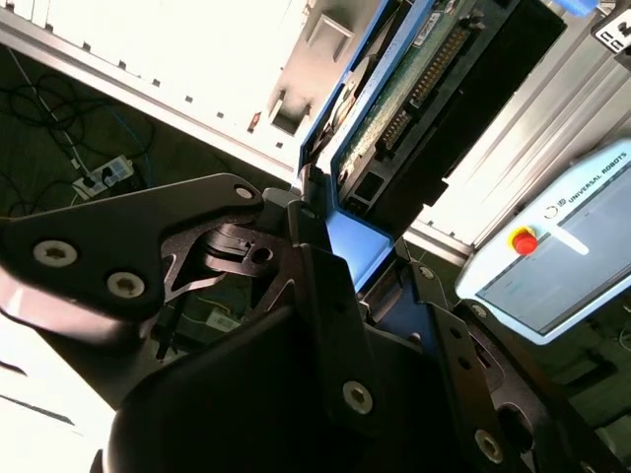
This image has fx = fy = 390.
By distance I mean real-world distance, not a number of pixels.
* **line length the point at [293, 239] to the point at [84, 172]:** 154.1 centimeters
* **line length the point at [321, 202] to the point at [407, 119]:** 4.0 centimeters
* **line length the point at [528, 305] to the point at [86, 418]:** 64.7 centimeters
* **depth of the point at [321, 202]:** 13.8 centimeters
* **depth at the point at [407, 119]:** 12.0 centimeters
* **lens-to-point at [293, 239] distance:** 10.3 centimeters
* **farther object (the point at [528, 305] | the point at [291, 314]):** the point at [528, 305]
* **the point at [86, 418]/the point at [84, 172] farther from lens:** the point at [84, 172]
